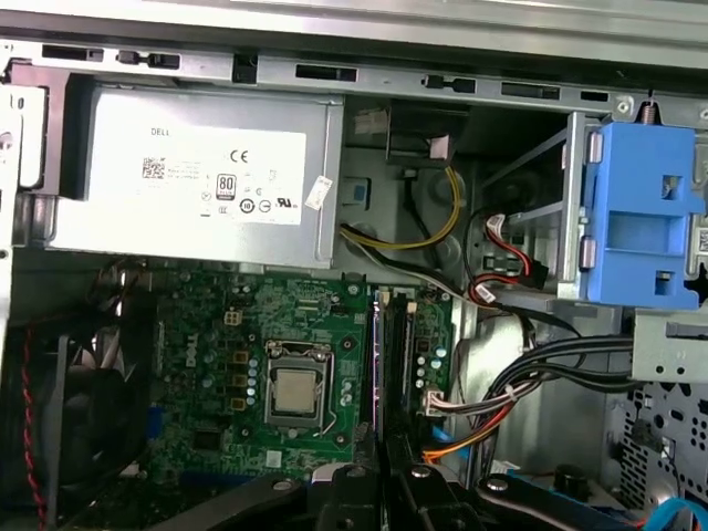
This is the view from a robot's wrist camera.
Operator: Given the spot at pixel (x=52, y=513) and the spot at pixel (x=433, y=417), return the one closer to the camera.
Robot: the spot at pixel (x=52, y=513)
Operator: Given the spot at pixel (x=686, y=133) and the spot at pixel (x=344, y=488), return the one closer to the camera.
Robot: the spot at pixel (x=344, y=488)
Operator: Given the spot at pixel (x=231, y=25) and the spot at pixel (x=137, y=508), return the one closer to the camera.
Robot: the spot at pixel (x=231, y=25)
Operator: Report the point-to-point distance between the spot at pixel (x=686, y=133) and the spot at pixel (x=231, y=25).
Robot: 205 millimetres
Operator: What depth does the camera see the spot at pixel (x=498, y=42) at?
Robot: 188 millimetres
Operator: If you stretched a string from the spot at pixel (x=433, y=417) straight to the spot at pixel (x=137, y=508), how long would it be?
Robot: 215 millimetres
